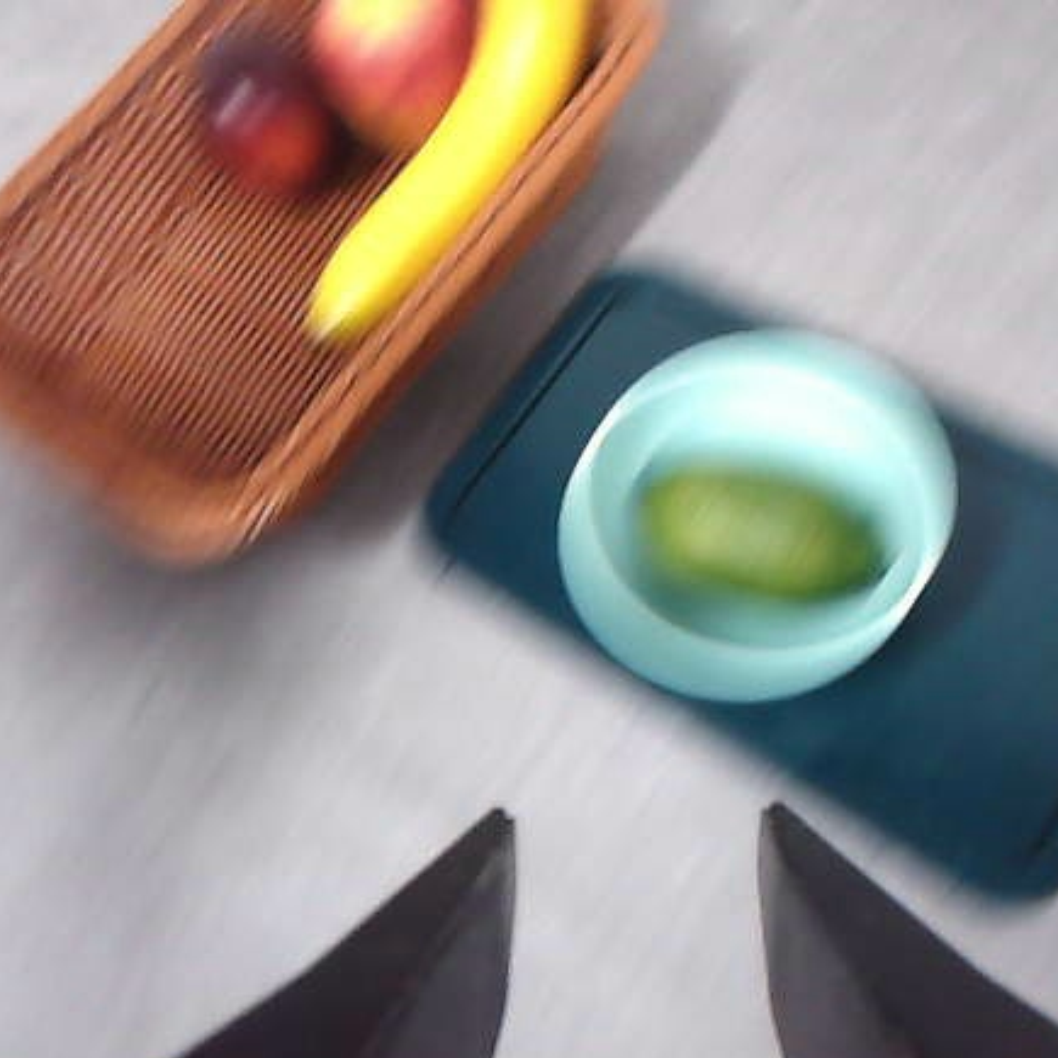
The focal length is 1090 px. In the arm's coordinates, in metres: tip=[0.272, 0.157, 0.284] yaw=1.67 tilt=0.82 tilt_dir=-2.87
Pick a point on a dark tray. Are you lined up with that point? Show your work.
Dark tray: pixel (988, 740)
Going straight down, the gripper lands at: (769, 1006)
Offset right in the picture ≈ 0.079 m
Offset up in the picture ≈ 0.083 m
Picture right, in the arm's axes = (cos(yaw), sin(yaw)) = (cos(1.67), sin(1.67)) = (-0.099, 0.995)
Picture up, in the arm's axes = (-sin(yaw), cos(yaw)) = (-0.995, -0.099)
Move = offset right × picture right + offset up × picture up = 0.079 × (-0.099, 0.995) + 0.083 × (-0.995, -0.099) = (-0.090, 0.070) m
Target = tip + move = (0.272, 0.157) + (-0.090, 0.070) = (0.182, 0.227) m
Distance to move = √((-0.090)² + 0.070²) = 0.114 m
Lined up (within 0.02 m)? 0.114 ≥ 0.02, so no
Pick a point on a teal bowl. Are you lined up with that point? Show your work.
Teal bowl: pixel (803, 407)
Going straight down, the gripper lands at: (769, 1006)
Offset right in the picture ≈ 0.024 m
Offset up in the picture ≈ 0.190 m
Picture right, in the arm's axes = (cos(yaw), sin(yaw)) = (cos(1.67), sin(1.67)) = (-0.099, 0.995)
Picture up, in the arm's axes = (-sin(yaw), cos(yaw)) = (-0.995, -0.099)
Move = offset right × picture right + offset up × picture up = 0.024 × (-0.099, 0.995) + 0.190 × (-0.995, -0.099) = (-0.191, 0.005) m
Target = tip + move = (0.272, 0.157) + (-0.191, 0.005) = (0.081, 0.162) m
Distance to move = √((-0.191)² + 0.005²) = 0.191 m
Lined up (within 0.02 m)? 0.191 ≥ 0.02, so no
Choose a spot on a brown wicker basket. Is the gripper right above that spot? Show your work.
Brown wicker basket: pixel (113, 310)
Going straight down, the gripper lands at: (769, 1006)
Offset right in the picture ≈ -0.265 m
Offset up in the picture ≈ 0.278 m
Picture right, in the arm's axes = (cos(yaw), sin(yaw)) = (cos(1.67), sin(1.67)) = (-0.099, 0.995)
Picture up, in the arm's axes = (-sin(yaw), cos(yaw)) = (-0.995, -0.099)
Move = offset right × picture right + offset up × picture up = -0.265 × (-0.099, 0.995) + 0.278 × (-0.995, -0.099) = (-0.250, -0.291) m
Target = tip + move = (0.272, 0.157) + (-0.250, -0.291) = (0.022, -0.134) m
Distance to move = √((-0.250)² + (-0.291)²) = 0.384 m
Lined up (within 0.02 m)? 0.384 ≥ 0.02, so no
